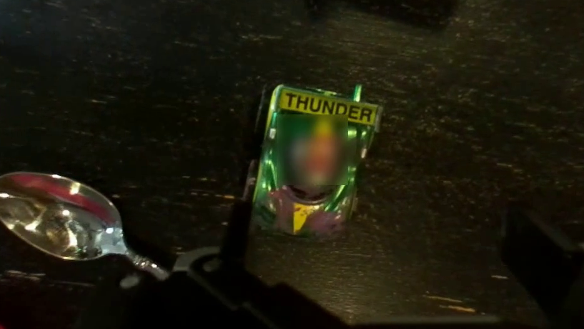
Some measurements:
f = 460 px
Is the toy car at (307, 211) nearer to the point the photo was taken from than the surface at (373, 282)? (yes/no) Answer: yes
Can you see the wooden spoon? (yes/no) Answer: no
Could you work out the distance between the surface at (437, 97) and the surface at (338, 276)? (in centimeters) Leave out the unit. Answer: 11.9
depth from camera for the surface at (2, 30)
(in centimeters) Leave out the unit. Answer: 24.9
